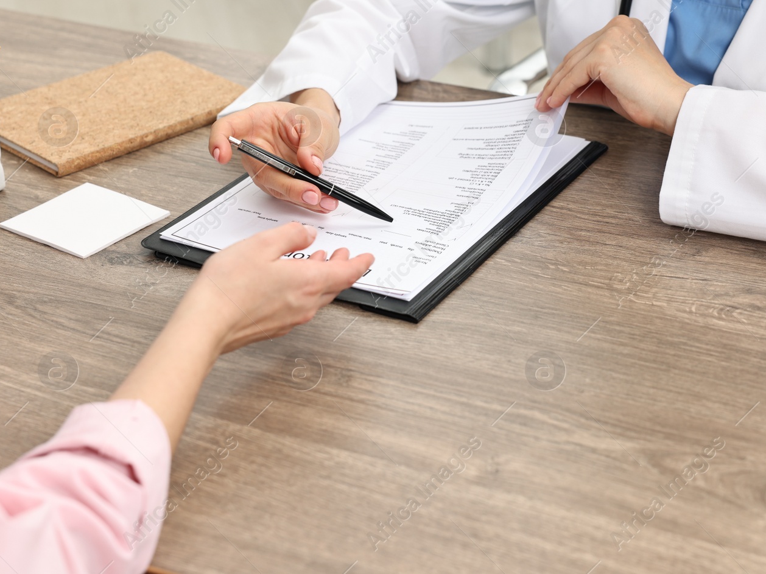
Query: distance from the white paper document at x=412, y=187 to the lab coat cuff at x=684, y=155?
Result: 20.5 cm or so.
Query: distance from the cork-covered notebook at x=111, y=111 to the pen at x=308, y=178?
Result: 25.9 cm or so.
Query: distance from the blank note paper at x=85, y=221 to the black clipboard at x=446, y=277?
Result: 28.3 cm or so.
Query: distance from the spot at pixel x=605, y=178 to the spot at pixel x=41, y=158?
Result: 45.5 cm or so.
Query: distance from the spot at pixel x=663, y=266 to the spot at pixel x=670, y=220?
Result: 5.2 cm or so.
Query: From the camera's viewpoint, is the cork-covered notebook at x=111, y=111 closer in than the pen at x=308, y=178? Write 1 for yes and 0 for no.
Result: 0
